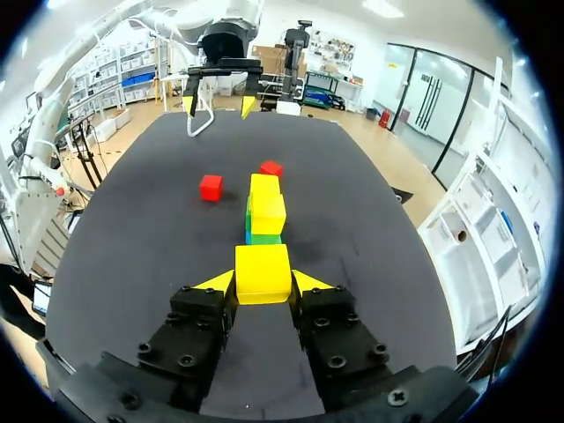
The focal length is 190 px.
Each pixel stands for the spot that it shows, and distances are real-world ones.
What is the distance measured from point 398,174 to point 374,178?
6.911 ft

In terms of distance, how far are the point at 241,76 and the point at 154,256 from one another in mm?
3888

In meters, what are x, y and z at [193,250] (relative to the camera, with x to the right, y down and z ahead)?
(-0.099, 0.059, 0.222)

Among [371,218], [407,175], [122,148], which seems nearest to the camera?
[371,218]

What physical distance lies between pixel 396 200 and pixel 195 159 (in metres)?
0.449

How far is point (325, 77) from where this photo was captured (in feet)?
9.895

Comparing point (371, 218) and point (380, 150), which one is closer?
point (371, 218)

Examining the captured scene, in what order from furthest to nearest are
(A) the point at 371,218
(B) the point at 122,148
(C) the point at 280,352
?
(B) the point at 122,148
(A) the point at 371,218
(C) the point at 280,352

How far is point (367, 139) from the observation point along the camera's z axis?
98.82 inches

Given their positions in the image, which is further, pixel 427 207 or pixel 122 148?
pixel 122 148

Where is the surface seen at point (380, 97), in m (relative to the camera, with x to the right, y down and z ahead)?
(2.650, -2.607, 3.359)

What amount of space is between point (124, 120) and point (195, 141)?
10.103ft

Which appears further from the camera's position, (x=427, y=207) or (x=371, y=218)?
(x=427, y=207)

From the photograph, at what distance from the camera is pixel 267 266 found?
0.100 m

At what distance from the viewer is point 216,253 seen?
225mm

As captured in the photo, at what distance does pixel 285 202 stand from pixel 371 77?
15.593 ft

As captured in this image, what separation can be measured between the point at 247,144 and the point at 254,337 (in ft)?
1.280

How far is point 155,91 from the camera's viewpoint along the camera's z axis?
9.182ft

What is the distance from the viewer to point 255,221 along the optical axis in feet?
0.549

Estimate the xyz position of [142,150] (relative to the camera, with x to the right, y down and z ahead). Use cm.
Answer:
(-32.0, -13.8, 37.1)

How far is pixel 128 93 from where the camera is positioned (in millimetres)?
2744

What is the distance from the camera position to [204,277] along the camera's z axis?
20.0 cm

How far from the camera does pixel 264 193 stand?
0.598ft
